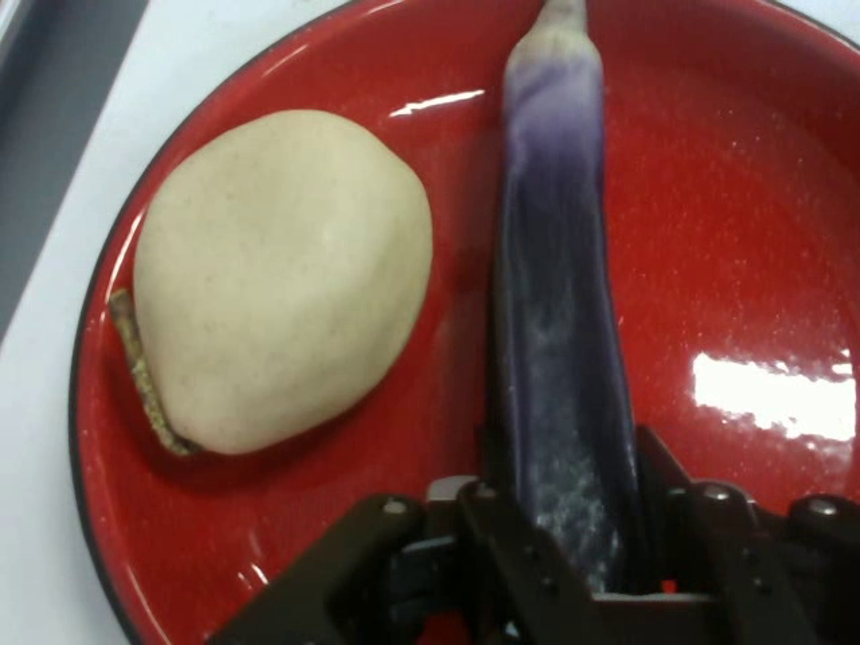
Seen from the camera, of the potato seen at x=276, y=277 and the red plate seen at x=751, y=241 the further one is the red plate.
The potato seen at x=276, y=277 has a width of 8 cm.
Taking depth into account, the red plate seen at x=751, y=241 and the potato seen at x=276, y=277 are 14 cm apart.
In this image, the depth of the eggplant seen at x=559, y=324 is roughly 19 cm.
